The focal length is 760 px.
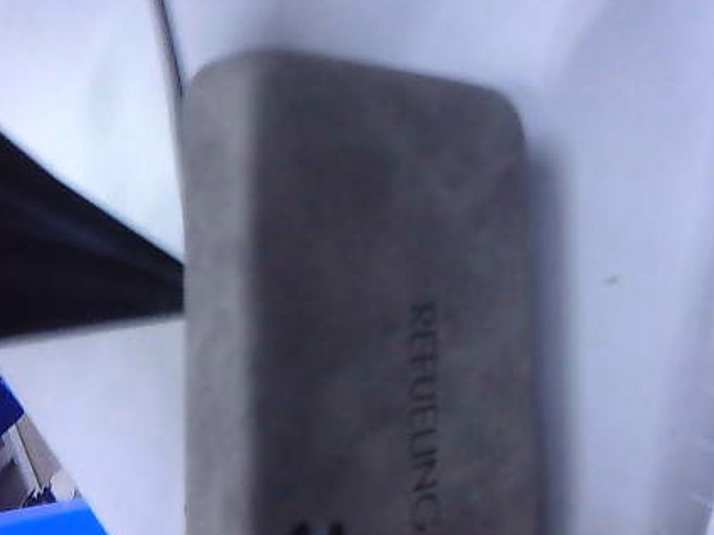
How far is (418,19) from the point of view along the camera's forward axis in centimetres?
18.3

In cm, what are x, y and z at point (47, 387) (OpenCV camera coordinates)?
(-11.6, 4.5, 29.8)

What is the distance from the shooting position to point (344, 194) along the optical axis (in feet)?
0.36

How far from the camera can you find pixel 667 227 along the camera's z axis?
0.477ft

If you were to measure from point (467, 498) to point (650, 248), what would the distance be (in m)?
0.06

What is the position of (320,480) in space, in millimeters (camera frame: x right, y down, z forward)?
(-5, 30, 109)

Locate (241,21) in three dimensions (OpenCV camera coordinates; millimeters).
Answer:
(-34, -73, 224)

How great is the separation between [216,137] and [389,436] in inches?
2.01

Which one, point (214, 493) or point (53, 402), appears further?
point (53, 402)

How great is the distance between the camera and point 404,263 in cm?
11.8

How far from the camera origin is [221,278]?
0.10 meters

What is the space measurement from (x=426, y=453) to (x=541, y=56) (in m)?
0.09

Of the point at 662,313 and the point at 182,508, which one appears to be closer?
the point at 662,313

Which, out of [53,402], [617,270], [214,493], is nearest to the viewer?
[214,493]

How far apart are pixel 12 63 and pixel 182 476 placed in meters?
0.18

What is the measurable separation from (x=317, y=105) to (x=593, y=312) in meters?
0.08

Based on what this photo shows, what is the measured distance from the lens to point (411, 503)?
0.394 ft

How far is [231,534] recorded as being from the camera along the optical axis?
10.2 centimetres

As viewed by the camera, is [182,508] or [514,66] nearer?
[514,66]

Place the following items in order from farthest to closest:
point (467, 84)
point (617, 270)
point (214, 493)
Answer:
1. point (617, 270)
2. point (467, 84)
3. point (214, 493)

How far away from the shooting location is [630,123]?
0.15 m

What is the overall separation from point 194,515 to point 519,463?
0.06 meters

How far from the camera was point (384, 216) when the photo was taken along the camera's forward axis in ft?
0.38
